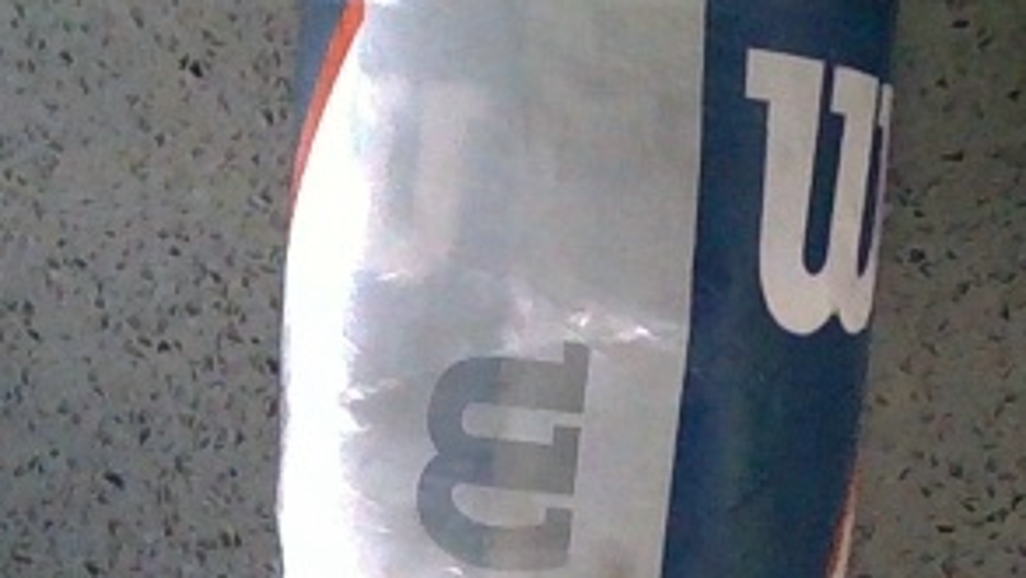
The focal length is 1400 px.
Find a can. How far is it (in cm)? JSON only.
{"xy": [593, 82], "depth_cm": 13.5}
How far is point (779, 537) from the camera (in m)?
0.15
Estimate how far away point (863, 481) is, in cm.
20.8
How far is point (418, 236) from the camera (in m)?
0.14
